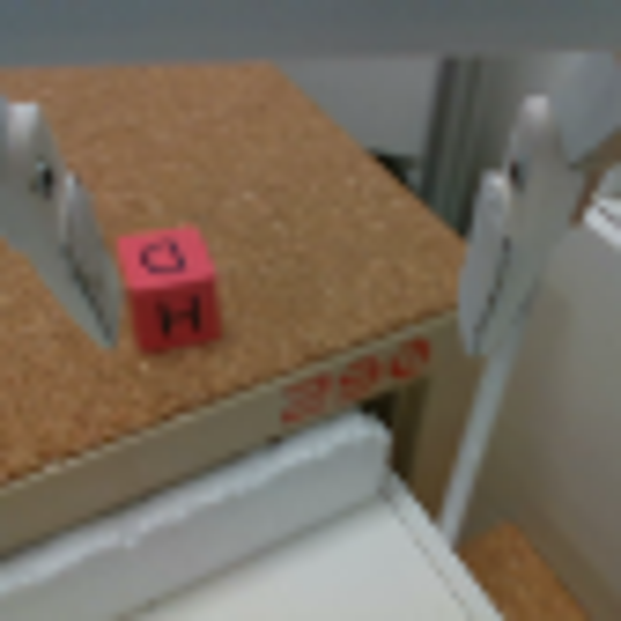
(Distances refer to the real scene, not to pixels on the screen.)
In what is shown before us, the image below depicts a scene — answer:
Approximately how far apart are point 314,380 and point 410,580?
0.119 meters

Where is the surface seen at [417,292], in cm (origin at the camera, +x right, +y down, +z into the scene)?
(4.7, -0.9, 36.8)

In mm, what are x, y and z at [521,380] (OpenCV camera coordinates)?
(123, 42, 471)

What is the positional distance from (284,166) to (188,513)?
0.664ft

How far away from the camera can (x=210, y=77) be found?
507 millimetres

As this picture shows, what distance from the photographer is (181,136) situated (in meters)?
0.454

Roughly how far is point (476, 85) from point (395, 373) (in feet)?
1.737

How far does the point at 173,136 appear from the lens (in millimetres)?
453

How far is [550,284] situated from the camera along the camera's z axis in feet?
1.379

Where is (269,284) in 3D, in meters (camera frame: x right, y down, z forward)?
(-0.023, -0.013, 0.366)

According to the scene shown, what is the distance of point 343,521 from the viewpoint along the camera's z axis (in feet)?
1.322

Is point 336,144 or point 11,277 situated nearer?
point 11,277

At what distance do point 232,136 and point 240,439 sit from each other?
199mm

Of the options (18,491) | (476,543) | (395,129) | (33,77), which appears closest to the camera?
(18,491)

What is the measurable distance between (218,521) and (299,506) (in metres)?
0.046

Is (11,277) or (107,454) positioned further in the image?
(11,277)

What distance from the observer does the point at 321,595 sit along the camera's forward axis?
373 millimetres

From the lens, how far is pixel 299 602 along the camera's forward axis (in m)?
0.369

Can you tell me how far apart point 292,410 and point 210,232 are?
0.105 meters

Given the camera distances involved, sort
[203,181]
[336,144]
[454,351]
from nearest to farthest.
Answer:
1. [454,351]
2. [203,181]
3. [336,144]

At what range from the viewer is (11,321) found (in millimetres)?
338

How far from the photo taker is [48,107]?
467mm

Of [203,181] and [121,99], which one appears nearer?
[203,181]
